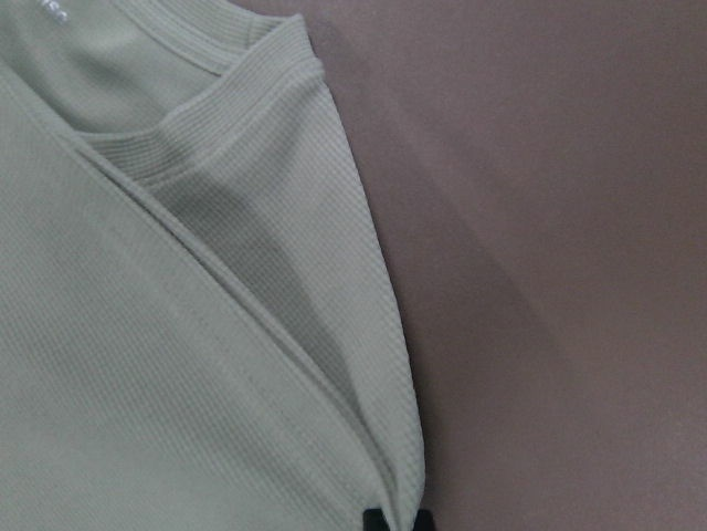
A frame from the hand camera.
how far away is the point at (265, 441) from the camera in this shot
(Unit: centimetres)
~16.6 cm
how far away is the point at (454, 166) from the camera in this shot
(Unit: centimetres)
~17.8 cm
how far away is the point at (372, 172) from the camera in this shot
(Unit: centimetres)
~18.2 cm
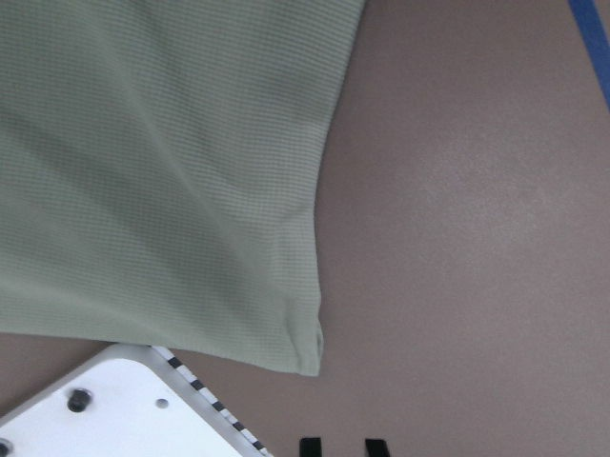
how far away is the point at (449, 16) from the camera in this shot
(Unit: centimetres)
~19.3 cm
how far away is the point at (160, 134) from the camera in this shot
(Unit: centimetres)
~20.1 cm
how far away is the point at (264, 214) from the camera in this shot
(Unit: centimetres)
~21.5 cm
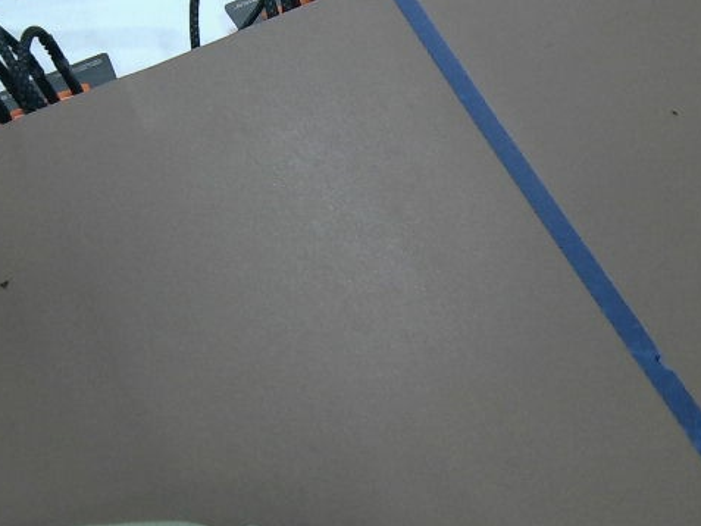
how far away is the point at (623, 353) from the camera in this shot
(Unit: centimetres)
~25.7 cm
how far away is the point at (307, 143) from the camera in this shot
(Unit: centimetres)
~30.6 cm
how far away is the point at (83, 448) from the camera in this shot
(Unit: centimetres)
~24.8 cm
